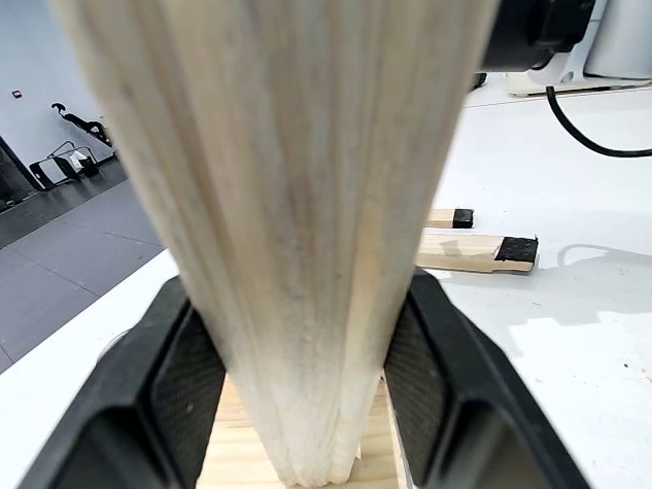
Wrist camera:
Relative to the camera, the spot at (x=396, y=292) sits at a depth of 6.2 cm.
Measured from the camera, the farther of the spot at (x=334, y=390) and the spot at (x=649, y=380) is the spot at (x=649, y=380).
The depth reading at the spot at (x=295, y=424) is 9.5 cm.
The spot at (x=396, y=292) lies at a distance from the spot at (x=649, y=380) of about 22.7 cm.
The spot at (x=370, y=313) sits 6.4 cm from the camera.
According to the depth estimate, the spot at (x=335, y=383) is 8.0 cm from the camera.
